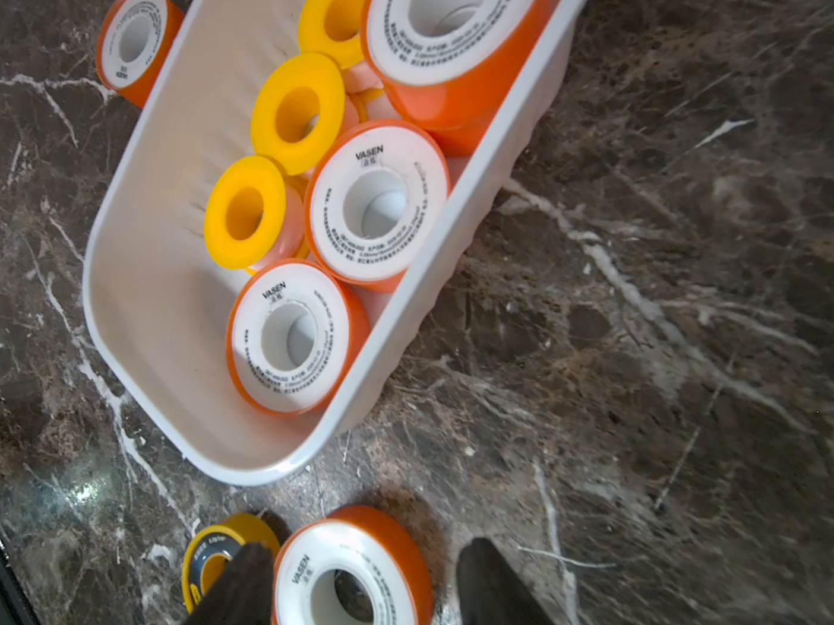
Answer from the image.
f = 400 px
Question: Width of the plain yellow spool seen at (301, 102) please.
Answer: 5.6 centimetres.

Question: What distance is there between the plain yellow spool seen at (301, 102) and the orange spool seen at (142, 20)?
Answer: 16.4 centimetres.

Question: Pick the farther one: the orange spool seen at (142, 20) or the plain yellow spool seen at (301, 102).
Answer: The orange spool.

